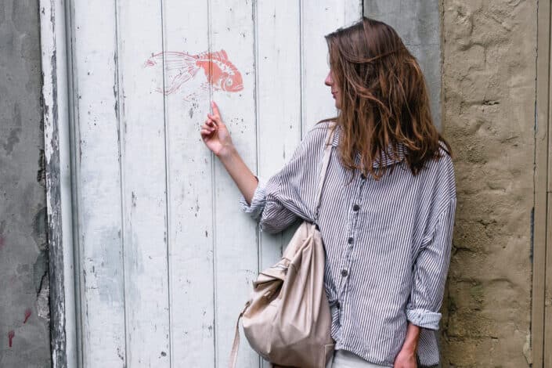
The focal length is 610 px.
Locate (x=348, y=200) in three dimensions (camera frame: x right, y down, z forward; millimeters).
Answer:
(231, 51, 1935)

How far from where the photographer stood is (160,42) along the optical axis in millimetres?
2289

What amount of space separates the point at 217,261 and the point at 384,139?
0.84 m

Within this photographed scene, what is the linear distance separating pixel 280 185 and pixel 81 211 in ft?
2.81

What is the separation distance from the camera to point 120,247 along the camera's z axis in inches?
94.0

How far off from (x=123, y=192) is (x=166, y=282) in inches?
15.2

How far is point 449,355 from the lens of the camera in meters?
2.22

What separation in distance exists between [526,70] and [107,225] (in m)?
1.64

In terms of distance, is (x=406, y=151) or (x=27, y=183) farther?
(x=27, y=183)

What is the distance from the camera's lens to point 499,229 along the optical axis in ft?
7.02

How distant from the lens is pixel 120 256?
239cm

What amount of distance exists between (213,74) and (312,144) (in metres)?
0.51

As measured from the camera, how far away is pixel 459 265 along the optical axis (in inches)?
85.7

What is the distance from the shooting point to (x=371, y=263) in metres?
1.90

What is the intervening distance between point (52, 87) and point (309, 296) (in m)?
1.26

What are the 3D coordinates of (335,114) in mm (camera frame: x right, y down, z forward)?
(216, -252, 2219)

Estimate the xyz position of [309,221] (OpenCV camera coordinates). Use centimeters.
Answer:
(11, 12, 203)

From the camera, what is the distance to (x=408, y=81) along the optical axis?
1848 millimetres

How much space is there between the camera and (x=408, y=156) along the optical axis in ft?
6.13

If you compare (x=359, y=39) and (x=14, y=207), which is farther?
(x=14, y=207)
